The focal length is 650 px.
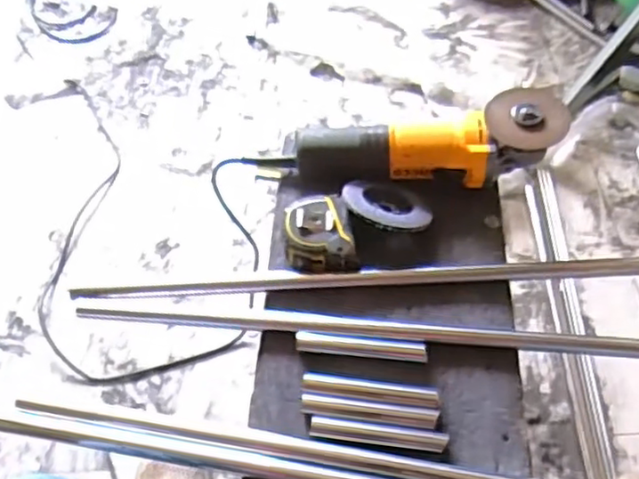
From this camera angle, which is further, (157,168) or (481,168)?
(157,168)

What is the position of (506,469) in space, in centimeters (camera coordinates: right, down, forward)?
(16.1, 19.8, 56.2)

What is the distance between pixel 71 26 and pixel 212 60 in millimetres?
342

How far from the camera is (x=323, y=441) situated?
578 mm

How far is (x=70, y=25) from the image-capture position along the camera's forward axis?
1.48 metres

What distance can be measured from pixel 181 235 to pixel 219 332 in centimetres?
21.7

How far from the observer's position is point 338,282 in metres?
0.66

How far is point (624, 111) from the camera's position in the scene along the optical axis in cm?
126.9

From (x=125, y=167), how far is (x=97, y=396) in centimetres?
44.5

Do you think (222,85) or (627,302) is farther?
(222,85)

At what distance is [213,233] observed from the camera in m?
1.18

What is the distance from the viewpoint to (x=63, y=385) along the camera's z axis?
3.377 feet

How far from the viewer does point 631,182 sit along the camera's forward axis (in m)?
1.20

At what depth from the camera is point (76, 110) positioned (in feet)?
4.40

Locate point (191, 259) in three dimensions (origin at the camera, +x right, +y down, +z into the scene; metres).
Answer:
(-0.226, 0.036, 1.157)

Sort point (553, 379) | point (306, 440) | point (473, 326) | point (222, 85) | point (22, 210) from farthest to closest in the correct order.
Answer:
1. point (222, 85)
2. point (22, 210)
3. point (553, 379)
4. point (473, 326)
5. point (306, 440)

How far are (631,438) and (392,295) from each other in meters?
0.54

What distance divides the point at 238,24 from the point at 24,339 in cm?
81.4

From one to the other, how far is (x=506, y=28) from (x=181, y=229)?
0.83 m

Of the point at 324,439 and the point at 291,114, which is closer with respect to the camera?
the point at 324,439

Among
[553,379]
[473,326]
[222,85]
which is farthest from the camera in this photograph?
[222,85]

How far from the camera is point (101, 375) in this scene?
41.16 inches

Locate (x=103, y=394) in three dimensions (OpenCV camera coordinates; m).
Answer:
(-0.343, 0.247, 1.036)
